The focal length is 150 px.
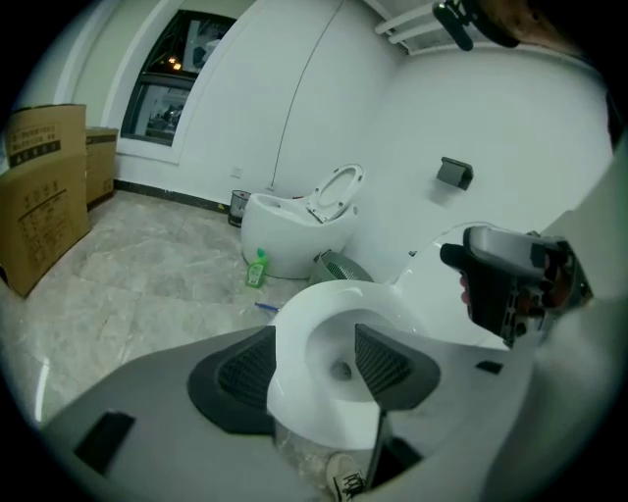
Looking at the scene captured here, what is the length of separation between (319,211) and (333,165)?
0.83 m

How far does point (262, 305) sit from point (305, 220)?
595mm

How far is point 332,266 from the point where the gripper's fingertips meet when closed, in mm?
836

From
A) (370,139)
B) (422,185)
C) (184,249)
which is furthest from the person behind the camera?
(370,139)

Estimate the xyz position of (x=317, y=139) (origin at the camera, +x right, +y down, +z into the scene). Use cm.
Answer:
(1.5, -106.5, 121.1)

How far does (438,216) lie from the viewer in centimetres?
68.2

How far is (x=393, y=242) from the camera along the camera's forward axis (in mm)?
894

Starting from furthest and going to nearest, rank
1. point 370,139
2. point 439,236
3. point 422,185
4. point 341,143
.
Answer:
point 341,143
point 370,139
point 422,185
point 439,236

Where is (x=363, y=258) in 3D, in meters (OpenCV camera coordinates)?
(0.357, 0.051, 1.078)

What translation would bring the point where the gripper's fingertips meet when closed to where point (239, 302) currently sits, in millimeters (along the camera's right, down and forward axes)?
(-370, 191, 532)

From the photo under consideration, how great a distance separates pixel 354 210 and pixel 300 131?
948 millimetres

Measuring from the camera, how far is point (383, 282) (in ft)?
2.99

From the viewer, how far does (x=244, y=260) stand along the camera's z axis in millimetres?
900

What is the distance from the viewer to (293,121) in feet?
3.42

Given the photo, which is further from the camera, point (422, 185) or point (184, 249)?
point (422, 185)

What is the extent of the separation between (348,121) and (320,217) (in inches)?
46.28

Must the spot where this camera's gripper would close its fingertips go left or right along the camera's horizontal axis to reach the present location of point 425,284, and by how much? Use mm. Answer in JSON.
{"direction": "right", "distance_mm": 375}

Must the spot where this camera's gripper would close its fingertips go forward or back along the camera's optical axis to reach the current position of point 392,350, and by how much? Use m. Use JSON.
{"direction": "back", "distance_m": 0.044}

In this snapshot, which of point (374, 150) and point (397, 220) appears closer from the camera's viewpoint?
point (397, 220)

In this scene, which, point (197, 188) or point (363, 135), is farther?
point (363, 135)

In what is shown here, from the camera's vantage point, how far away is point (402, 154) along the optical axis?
89.1 cm

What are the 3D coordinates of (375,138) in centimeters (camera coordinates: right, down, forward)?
(55.1, -104.8, 112.3)

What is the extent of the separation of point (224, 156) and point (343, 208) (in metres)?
1.11

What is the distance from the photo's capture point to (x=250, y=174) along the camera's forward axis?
1187 millimetres

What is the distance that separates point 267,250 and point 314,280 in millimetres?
291

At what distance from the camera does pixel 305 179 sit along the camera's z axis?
4.633 feet

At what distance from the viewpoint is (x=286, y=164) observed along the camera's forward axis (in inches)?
49.40
